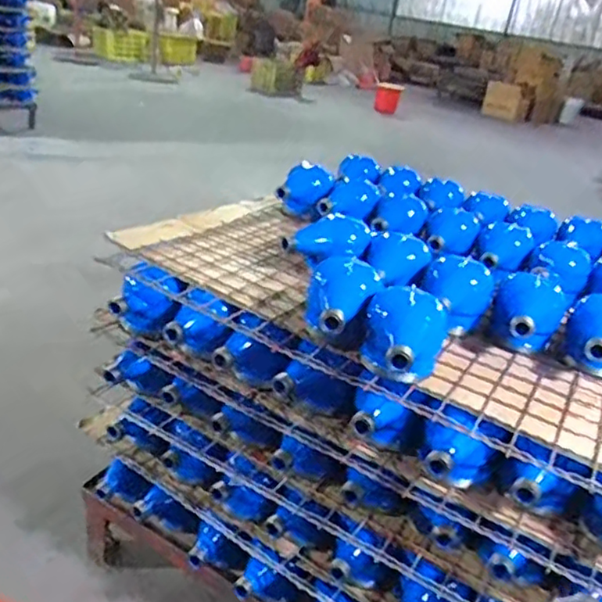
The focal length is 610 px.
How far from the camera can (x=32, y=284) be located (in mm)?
1646

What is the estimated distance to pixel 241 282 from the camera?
32.64 inches

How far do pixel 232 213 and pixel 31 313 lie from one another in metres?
0.714

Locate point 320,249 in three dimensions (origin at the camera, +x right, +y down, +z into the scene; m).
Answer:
(0.027, -0.072, 0.860)

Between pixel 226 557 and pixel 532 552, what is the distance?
1.521 ft

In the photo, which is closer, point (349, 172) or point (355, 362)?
point (355, 362)

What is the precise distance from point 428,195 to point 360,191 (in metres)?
0.209

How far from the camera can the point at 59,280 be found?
1638mm

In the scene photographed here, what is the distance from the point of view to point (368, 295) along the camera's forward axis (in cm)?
69.8

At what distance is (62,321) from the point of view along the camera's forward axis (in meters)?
1.450

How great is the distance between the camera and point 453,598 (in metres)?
0.669

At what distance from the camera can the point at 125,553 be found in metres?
1.045

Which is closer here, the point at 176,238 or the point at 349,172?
the point at 176,238

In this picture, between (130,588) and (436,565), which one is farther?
(130,588)

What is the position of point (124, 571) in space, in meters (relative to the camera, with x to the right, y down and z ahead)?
(-0.299, 0.460, 1.035)

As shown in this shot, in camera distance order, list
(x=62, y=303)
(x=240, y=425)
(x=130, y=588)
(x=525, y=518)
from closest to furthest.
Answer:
1. (x=525, y=518)
2. (x=240, y=425)
3. (x=130, y=588)
4. (x=62, y=303)

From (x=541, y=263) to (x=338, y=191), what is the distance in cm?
35.2

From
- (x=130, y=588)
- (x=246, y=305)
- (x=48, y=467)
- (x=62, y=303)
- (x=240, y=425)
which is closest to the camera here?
(x=246, y=305)

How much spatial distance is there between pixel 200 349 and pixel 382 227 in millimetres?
387

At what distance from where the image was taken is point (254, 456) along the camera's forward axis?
0.829 m

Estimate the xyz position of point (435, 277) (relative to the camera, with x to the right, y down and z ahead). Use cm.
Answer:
(17.6, -3.1, 79.9)

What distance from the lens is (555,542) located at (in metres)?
0.620

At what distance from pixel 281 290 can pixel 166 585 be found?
56.4 cm
